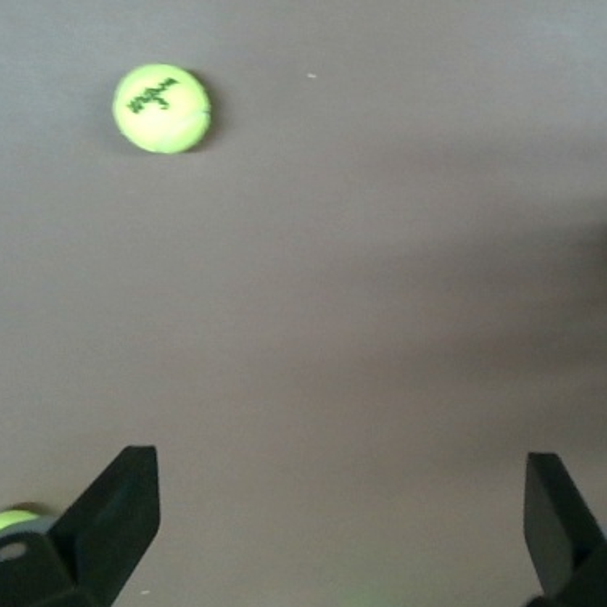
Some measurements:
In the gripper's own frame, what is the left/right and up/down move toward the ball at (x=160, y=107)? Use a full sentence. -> The end effector points straight at the ball at (x=160, y=107) after shifting 155 millimetres to the left and 143 millimetres up.
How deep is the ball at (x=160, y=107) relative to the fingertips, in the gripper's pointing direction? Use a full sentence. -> Moving straight along its axis, the tool tip reaches the level of the ball at (x=160, y=107) after 311 millimetres.
